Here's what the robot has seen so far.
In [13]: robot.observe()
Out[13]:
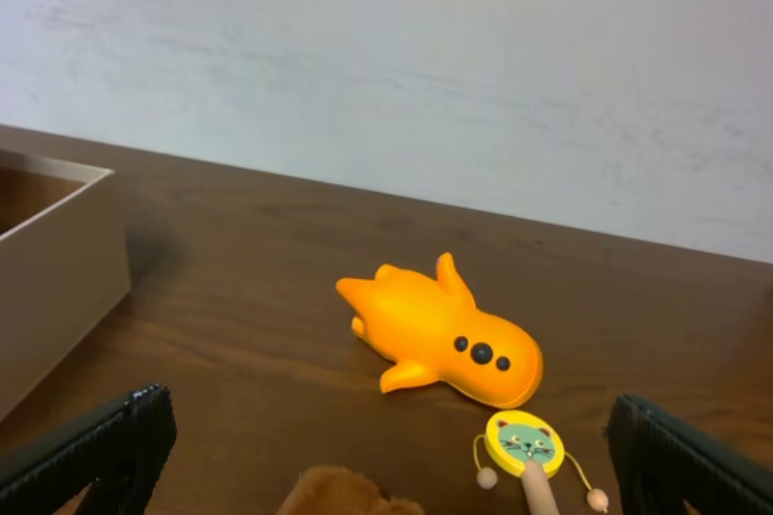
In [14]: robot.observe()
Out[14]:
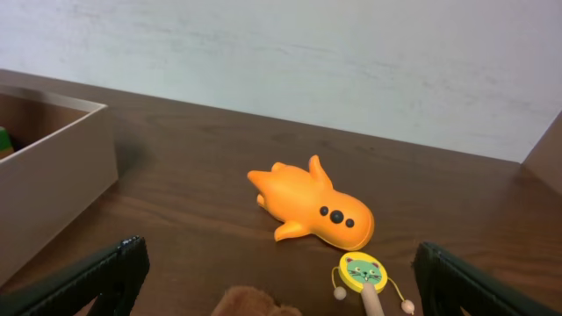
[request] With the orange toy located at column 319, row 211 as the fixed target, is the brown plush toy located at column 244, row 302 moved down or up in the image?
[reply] up
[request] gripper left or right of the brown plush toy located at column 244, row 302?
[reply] right
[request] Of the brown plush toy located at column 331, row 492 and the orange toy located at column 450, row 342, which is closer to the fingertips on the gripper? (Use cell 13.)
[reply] the brown plush toy
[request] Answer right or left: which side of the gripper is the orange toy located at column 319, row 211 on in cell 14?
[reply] right
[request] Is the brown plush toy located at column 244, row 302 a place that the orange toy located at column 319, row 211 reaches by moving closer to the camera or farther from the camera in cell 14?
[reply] closer
